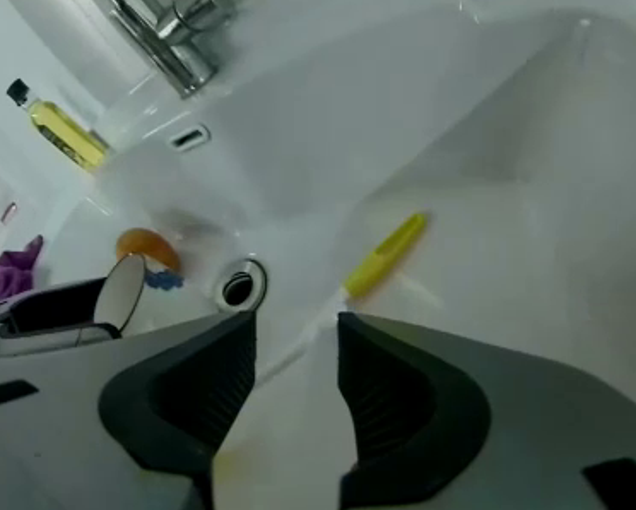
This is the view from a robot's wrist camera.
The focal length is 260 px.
**Question:** If you measured straight from point [305, 98] to the drain at [241, 288] with a ruler, what would you get? Use mm. No need to be exact. Use a full sentence.
**Answer:** A string stretched from point [305, 98] to the drain at [241, 288] would measure 181 mm.

**Question:** The drain at [241, 288] and point [429, 271]: which is further from the camera? Use a full sentence.
**Answer:** Of the two, the drain at [241, 288] and point [429, 271], the farther is the drain at [241, 288].

**Question:** Estimate the camera's range to the yellow handle at [383, 254]. Use mm. No need to be exact. Use a full sentence.
**Answer:** The picture puts the yellow handle at [383, 254] at a depth of 189 mm.

**Question:** Compare point [252, 166] with point [305, 98]: which one is closer to the camera? Use a full sentence.
**Answer:** Between point [252, 166] and point [305, 98], the one that comes first in depth is point [305, 98].

**Question:** Range to point [164, 33]? Use mm. No need to be exact. Tell me briefly.
**Answer:** Point [164, 33] sits 137 mm from the camera.

